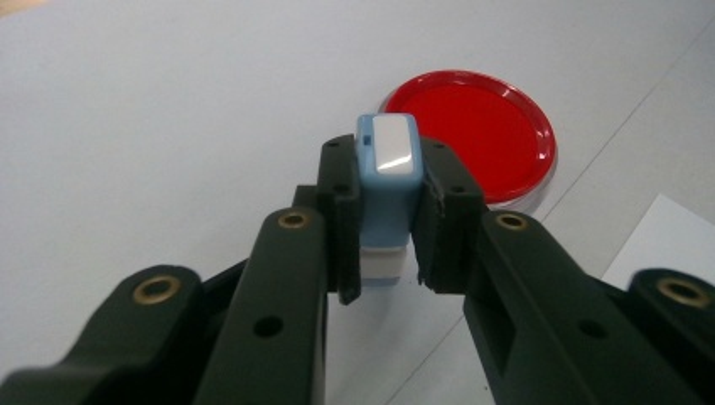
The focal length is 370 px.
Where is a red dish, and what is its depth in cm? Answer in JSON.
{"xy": [473, 112], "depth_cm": 16.7}
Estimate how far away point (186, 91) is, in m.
0.183
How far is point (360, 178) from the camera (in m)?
0.095
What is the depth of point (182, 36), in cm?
20.7
